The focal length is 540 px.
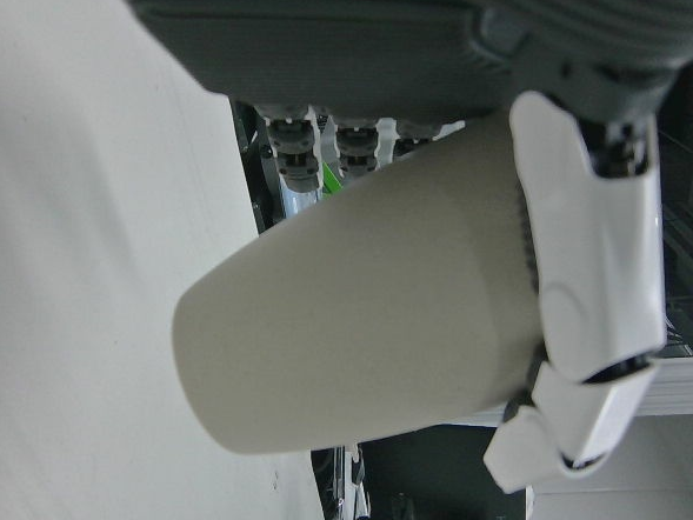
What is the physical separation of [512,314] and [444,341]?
0.014 metres

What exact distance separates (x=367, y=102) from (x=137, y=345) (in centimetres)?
28.9

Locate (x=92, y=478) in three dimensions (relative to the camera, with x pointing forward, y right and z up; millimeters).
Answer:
(285, -132, -113)

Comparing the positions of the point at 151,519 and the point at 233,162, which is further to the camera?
the point at 233,162

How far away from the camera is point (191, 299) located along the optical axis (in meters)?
0.139

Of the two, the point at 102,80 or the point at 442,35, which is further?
the point at 102,80

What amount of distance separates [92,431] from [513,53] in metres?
0.289

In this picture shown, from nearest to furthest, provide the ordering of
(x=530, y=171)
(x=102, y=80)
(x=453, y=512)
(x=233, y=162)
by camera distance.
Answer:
1. (x=530, y=171)
2. (x=102, y=80)
3. (x=233, y=162)
4. (x=453, y=512)

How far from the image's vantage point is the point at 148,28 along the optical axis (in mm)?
79

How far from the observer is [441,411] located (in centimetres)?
11.5

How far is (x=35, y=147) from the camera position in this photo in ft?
0.857

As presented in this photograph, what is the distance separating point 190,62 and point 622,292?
0.241ft

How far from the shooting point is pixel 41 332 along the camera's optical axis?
257mm

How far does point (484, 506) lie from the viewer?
3.607ft

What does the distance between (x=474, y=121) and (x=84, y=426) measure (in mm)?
261

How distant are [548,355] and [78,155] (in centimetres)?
27.7

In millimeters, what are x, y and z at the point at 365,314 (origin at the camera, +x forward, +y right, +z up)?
(111, 4, -11)

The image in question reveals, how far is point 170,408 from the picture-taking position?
372mm

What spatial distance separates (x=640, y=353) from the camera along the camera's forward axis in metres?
0.086

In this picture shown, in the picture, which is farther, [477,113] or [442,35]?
[477,113]

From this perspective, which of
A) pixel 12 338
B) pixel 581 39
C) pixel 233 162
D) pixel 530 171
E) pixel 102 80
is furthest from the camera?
pixel 233 162

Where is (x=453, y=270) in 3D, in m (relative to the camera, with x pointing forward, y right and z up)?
(0.104, 0.021, -0.002)

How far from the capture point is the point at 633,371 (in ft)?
0.278
